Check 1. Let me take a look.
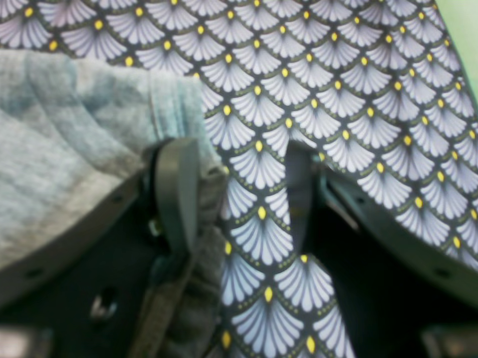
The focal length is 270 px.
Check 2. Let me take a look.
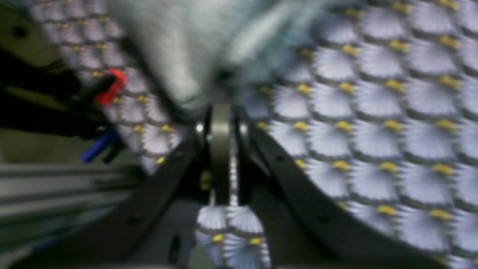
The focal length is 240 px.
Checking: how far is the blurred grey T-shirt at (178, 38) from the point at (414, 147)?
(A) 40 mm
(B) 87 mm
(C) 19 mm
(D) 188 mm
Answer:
D
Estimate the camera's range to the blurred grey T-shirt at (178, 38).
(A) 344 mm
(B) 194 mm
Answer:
B
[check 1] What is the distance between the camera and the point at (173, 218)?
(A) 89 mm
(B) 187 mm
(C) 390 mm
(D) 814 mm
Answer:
A
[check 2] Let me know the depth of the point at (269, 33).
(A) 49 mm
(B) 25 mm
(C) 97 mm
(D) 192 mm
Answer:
D
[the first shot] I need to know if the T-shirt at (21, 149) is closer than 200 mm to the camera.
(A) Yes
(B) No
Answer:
A
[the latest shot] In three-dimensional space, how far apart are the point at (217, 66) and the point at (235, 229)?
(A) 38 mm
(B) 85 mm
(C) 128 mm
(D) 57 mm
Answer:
C
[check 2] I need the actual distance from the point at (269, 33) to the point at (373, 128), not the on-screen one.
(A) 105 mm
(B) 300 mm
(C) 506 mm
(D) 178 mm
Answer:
A
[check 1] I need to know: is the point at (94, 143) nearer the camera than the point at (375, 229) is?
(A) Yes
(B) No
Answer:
B
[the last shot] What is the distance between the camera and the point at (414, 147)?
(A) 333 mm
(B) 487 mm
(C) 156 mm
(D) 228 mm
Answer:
C
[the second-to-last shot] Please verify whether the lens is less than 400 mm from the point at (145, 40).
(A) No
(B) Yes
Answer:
B
